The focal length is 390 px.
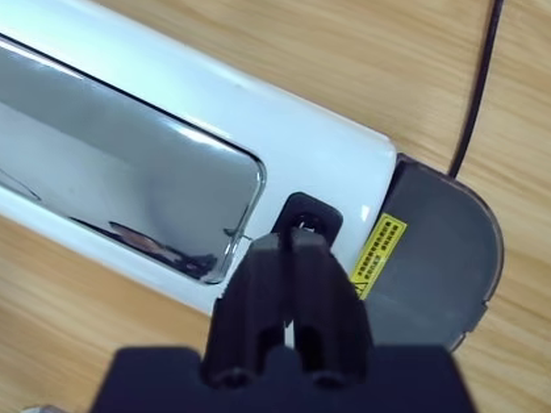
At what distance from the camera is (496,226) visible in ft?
0.583

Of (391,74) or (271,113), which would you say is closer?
(271,113)

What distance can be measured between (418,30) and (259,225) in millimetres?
276

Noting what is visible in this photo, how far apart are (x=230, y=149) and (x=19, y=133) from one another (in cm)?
7.3

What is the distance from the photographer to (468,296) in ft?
0.595

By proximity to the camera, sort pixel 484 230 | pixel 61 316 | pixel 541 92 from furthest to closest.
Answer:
pixel 61 316 > pixel 541 92 > pixel 484 230

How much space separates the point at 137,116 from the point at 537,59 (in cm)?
33.0

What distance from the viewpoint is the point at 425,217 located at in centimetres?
18.1

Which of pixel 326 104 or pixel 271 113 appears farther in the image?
pixel 326 104

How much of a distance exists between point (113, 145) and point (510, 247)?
0.336 metres

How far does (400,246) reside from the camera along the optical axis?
184 mm

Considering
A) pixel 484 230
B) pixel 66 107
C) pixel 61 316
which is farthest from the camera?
pixel 61 316

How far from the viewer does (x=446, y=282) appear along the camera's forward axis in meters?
0.182

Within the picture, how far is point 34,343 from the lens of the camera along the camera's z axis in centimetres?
41.2

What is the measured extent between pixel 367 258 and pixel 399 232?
1.9cm

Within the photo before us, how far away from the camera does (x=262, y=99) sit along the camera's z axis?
0.146 m

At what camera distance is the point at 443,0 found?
33.0 centimetres

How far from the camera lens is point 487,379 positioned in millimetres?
351

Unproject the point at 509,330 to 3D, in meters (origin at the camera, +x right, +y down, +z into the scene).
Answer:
(0.216, 0.114, 0.344)

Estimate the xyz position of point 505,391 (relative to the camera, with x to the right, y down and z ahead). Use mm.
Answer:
(220, 175, 349)

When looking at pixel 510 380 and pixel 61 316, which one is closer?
pixel 510 380

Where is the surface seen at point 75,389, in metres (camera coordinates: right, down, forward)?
(-0.219, 0.200, 0.409)

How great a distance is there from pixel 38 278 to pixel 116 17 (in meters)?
0.341
